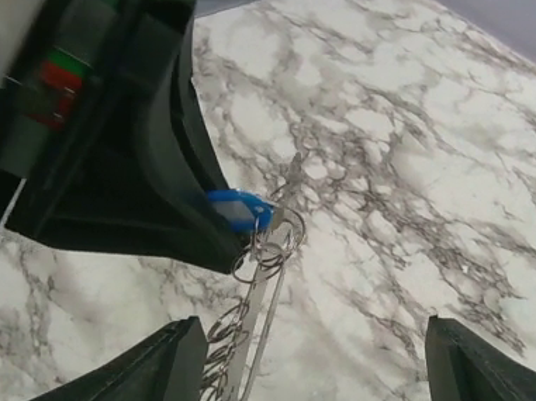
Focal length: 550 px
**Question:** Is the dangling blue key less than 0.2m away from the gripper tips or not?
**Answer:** yes

